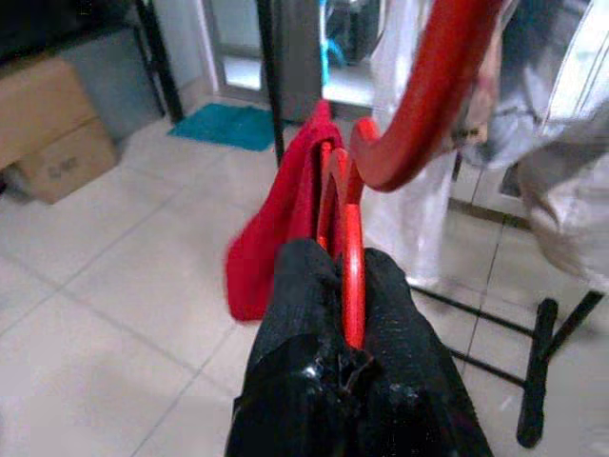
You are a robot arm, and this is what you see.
What's the z-distance of the curved hook located at column 429, row 86 from the camera?
Answer: 4.9 cm.
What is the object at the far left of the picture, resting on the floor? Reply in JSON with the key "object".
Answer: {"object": "cardboard box"}
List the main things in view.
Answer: Red hanger, red cloth, black gripper, hanging clothes, black metal rack, cardboard boxes, teal mat, tiled floor
What's the range from the camera to the surface at column 127, row 364?
Answer: 88.2 cm.
Estimate how far from the lens the surface at column 588, row 138 is.
Answer: 44.0 cm.
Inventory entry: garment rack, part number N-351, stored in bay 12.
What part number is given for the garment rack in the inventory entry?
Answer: The garment rack's part number is N-351.
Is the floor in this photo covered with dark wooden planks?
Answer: No, the floor is covered with light-coloured tiles.
What depth does the camera see the surface at column 461, row 302 at?
Answer: 92.7 cm.
